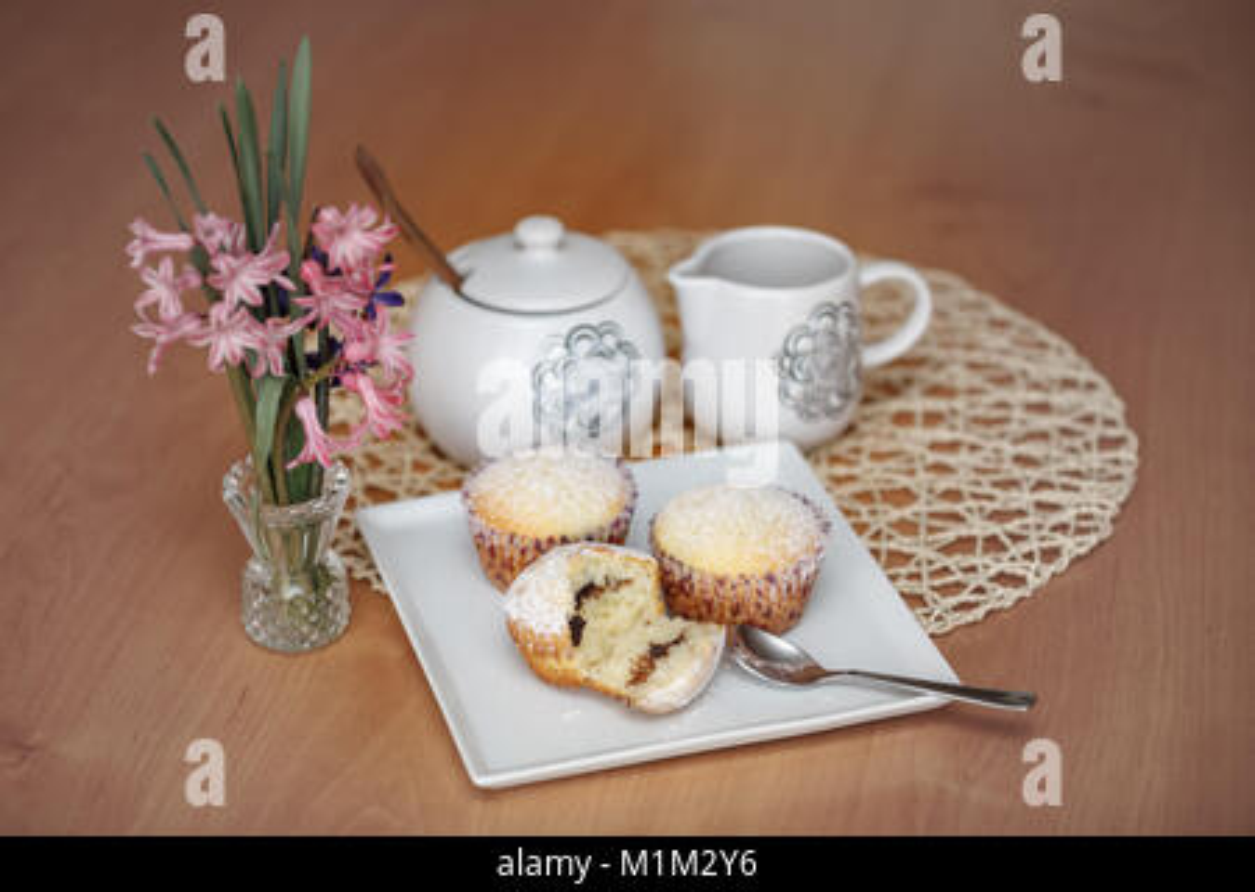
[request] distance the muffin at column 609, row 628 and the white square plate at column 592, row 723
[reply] The distance is about 4.2 cm.
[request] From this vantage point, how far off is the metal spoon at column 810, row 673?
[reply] Around 84.8 cm.
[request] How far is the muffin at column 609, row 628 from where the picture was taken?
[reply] I'd say 86.1 cm.
